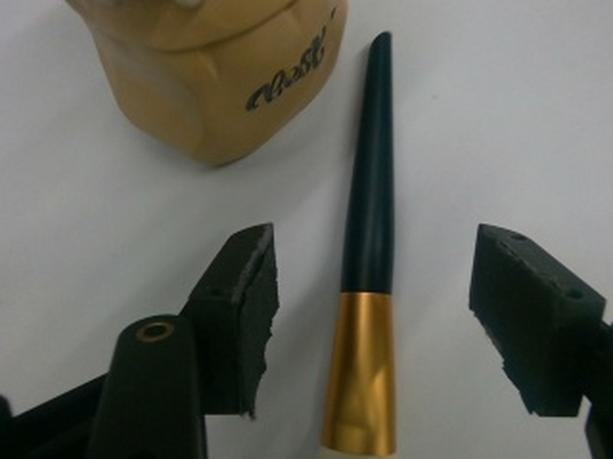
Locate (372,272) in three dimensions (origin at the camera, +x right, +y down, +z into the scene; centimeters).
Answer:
(2.1, 1.4, 12.9)

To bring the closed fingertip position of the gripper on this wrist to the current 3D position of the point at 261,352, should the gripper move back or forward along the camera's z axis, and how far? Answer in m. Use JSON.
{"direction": "back", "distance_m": 0.027}

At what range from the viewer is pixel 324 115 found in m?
0.16

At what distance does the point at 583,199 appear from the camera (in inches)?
5.87

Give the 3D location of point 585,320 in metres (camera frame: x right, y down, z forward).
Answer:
(0.046, 0.015, 0.065)

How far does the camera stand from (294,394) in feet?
0.45

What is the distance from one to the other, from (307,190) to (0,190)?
0.356 feet

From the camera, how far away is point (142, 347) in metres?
0.07

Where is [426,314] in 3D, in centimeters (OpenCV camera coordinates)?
(4.2, 3.0, 14.2)

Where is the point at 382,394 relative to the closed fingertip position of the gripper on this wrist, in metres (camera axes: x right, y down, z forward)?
(0.004, 0.042, 0.009)

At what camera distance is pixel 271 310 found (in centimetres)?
9.6

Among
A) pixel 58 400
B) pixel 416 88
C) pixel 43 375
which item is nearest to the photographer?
pixel 58 400

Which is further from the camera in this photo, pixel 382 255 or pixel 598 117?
pixel 598 117

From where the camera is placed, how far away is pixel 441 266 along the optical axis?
0.476 ft

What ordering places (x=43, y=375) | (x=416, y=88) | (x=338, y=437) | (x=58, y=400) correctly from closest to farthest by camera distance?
1. (x=58, y=400)
2. (x=338, y=437)
3. (x=43, y=375)
4. (x=416, y=88)

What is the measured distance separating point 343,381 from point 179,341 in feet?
0.23

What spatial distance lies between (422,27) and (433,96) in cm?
3.2

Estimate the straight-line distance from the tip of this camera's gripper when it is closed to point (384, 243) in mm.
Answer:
22

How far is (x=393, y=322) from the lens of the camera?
0.14 metres

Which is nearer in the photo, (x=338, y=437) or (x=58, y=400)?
(x=58, y=400)

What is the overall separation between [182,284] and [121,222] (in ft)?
0.10

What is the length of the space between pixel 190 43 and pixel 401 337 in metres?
0.11

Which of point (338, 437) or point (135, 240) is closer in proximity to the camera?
point (338, 437)

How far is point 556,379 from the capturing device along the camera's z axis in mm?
68

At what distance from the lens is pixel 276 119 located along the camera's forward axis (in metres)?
0.14

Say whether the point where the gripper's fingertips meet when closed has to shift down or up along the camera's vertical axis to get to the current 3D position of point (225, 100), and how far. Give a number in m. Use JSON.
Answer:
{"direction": "up", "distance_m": 0.044}

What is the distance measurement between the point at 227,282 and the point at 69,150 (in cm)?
11.5
